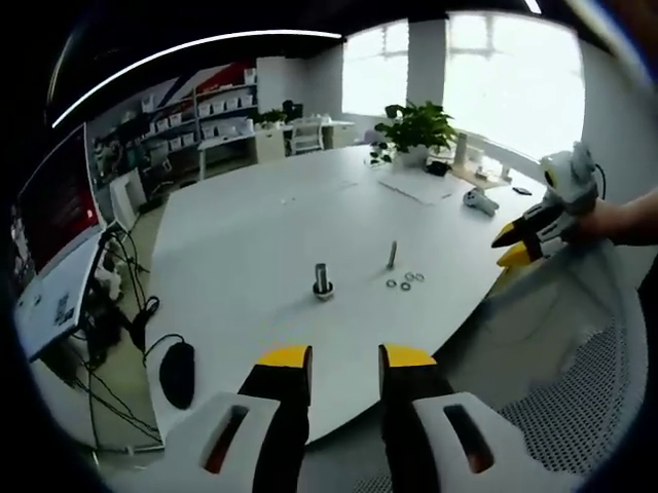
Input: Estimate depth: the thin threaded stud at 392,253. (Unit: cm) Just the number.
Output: 40.9
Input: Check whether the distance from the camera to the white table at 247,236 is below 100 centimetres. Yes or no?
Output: Yes.
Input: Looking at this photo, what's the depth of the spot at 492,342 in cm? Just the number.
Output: 27.1
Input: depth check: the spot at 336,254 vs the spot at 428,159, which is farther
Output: spot at 428,159
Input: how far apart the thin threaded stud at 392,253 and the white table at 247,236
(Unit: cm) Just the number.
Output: 36.4
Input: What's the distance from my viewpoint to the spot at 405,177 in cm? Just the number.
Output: 88.5
